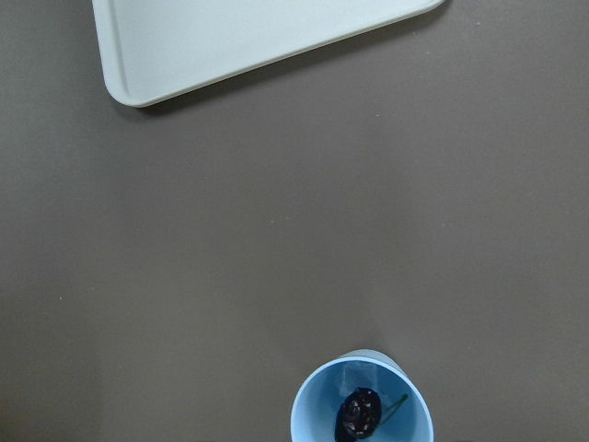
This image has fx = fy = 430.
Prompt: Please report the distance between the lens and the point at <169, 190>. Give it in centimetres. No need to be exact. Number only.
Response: 36

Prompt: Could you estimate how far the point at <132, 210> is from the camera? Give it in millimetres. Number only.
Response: 371

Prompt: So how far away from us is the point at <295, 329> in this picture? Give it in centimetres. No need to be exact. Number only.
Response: 33

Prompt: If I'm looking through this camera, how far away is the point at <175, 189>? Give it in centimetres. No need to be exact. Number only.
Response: 36

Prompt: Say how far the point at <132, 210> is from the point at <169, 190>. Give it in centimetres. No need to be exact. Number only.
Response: 4

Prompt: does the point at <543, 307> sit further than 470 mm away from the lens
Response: no

